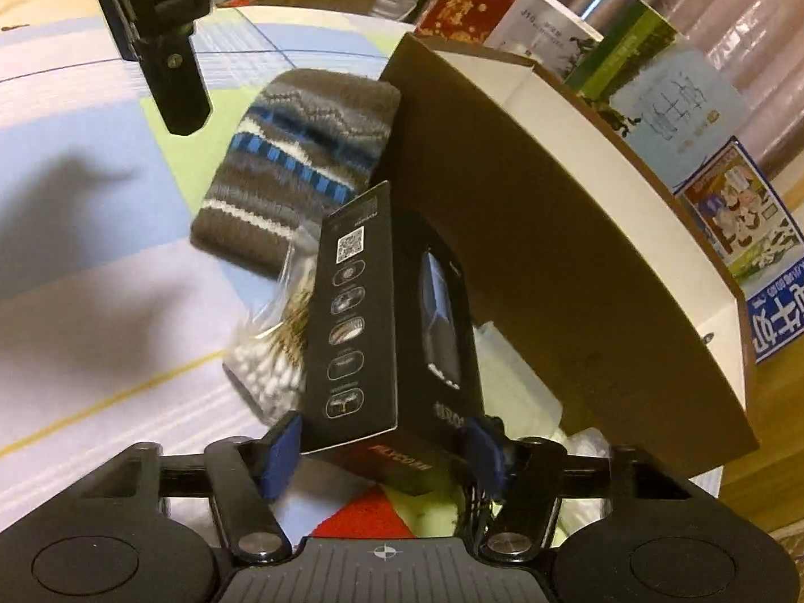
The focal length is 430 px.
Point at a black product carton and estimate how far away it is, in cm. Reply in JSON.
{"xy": [392, 376], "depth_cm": 12.6}
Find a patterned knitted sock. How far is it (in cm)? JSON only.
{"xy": [307, 145], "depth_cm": 24.0}
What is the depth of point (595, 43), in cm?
41.7
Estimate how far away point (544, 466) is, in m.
0.083
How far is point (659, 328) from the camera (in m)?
0.197
